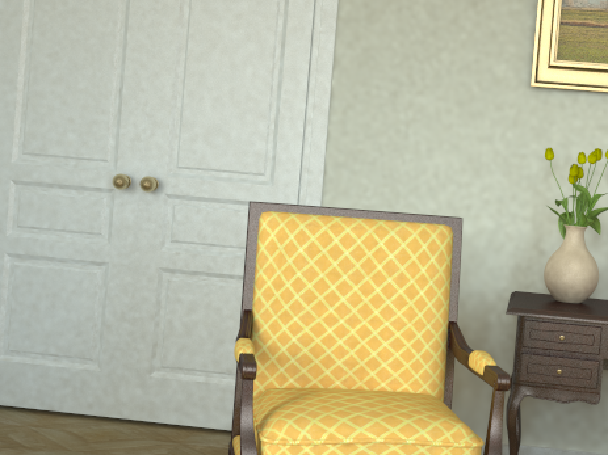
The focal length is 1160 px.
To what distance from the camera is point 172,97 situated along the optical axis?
515 centimetres

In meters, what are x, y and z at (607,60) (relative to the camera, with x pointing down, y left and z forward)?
(-0.70, -1.26, 4.75)

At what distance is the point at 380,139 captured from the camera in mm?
4959

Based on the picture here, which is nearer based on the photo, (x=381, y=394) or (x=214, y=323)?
(x=381, y=394)

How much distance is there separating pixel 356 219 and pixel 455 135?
1.47 metres

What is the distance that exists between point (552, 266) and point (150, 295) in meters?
1.82

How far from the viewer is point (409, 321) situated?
353cm

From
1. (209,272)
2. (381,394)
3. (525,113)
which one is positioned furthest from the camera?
(209,272)

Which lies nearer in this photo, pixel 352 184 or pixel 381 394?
pixel 381 394

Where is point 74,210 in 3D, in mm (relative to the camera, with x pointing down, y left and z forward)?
(-77, 1005, 5263)

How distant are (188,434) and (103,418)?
17.2 inches

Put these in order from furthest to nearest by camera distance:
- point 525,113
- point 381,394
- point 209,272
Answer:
point 209,272 → point 525,113 → point 381,394

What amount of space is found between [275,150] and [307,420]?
86.8 inches

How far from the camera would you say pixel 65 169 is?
526 centimetres

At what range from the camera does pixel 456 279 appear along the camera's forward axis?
359 cm

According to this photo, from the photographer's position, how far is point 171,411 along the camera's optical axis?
520 cm

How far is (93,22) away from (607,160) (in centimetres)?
231

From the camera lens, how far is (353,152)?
499 cm

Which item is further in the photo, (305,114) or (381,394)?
(305,114)

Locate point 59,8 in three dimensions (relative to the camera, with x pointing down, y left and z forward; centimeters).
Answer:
(-97, 107, 524)

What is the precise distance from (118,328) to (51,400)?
45 centimetres

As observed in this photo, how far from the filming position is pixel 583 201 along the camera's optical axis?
4.36 metres

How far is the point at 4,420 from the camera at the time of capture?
204 inches
